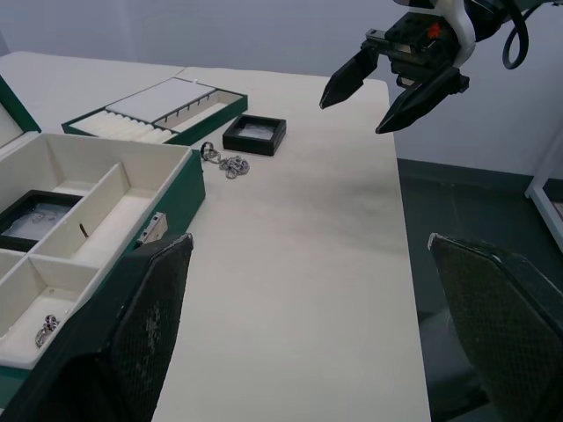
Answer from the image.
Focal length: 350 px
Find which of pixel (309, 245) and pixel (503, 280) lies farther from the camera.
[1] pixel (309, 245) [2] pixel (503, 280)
[1]
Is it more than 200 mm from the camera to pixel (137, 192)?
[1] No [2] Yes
[2]
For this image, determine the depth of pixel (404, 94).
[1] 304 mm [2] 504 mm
[1]
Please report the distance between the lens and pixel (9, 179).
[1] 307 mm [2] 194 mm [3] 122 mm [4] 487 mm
[1]
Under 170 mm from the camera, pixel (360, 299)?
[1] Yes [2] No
[2]
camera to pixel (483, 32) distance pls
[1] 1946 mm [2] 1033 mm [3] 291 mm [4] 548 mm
[3]
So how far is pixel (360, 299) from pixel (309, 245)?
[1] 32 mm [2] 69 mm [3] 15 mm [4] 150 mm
[2]
